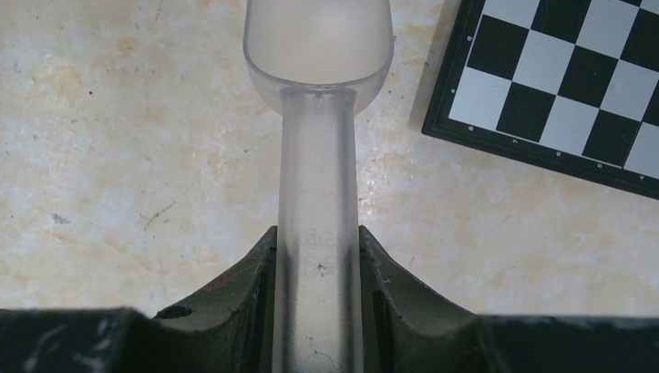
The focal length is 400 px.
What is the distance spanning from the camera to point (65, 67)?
26.1 cm

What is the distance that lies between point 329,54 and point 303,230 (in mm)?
65

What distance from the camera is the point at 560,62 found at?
0.270m

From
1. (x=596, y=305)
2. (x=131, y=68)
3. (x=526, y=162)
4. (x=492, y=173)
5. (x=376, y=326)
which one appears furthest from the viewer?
(x=596, y=305)

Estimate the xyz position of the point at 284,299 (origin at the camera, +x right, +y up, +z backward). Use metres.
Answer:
(-0.012, -0.031, -0.108)

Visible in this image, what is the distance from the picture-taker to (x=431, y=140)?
0.296 meters

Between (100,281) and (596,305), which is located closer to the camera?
(100,281)

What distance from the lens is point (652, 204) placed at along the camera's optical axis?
32.6 cm

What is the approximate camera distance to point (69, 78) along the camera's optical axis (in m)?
0.263

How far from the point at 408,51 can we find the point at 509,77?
2.81 inches

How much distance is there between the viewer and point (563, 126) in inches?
11.06

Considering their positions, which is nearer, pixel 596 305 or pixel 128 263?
pixel 128 263

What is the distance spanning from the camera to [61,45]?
25.8 centimetres

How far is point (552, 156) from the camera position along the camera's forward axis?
0.937ft

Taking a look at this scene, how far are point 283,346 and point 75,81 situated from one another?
254 millimetres

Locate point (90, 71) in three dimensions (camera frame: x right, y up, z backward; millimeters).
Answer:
(-162, 78, -263)

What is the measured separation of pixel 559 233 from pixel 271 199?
0.237m

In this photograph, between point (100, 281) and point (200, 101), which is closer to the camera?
point (200, 101)

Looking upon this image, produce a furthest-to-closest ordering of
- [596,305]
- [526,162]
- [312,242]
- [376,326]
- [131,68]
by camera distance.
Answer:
1. [596,305]
2. [526,162]
3. [131,68]
4. [312,242]
5. [376,326]

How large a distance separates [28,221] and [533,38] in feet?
1.241

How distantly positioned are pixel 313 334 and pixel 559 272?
1.001 ft

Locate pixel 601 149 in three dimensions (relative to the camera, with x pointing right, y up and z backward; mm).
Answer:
(201, 28, -288)

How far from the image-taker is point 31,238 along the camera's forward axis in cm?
28.5
